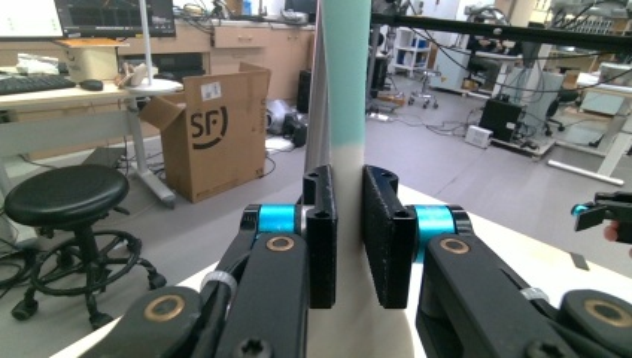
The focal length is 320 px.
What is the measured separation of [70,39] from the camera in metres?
1.441

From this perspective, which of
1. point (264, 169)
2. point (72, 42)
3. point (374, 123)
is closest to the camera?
point (72, 42)

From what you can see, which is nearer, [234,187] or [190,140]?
[190,140]

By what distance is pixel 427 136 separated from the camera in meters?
3.108

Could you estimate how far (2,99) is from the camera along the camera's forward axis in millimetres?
1103

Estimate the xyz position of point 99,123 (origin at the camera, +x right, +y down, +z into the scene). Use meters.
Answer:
(-1.160, -0.300, 1.717)

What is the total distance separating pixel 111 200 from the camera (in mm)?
1015

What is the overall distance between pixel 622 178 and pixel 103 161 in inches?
151.57

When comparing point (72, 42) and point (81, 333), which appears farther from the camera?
point (72, 42)

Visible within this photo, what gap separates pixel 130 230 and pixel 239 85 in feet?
2.930

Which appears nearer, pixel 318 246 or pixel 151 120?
pixel 318 246

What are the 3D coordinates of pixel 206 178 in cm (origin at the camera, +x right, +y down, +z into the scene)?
(-60.1, -0.5, 177.1)

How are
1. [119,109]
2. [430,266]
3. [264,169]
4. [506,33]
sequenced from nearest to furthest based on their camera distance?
[430,266] → [506,33] → [119,109] → [264,169]

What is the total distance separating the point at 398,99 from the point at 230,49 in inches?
86.43

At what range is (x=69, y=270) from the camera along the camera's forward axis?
1151 mm

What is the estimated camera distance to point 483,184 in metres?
2.272

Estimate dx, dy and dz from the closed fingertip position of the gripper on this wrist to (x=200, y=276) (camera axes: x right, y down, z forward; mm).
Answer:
(-181, 137, 366)

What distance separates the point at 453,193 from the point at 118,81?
196.5 centimetres

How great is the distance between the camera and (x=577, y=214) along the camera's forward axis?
0.371 m

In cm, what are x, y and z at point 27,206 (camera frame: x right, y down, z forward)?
(-82.4, 7.8, 91.6)

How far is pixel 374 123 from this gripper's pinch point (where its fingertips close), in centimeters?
335.2

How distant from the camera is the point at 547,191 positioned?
224.7 centimetres

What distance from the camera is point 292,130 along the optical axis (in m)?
2.625

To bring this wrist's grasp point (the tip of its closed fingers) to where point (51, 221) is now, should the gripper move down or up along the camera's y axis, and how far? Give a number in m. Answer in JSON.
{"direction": "down", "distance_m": 0.114}

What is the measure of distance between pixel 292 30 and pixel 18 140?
2555mm

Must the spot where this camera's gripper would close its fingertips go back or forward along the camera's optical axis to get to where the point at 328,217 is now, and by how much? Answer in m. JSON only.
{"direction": "back", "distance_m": 0.037}

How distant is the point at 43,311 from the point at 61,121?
0.960 metres
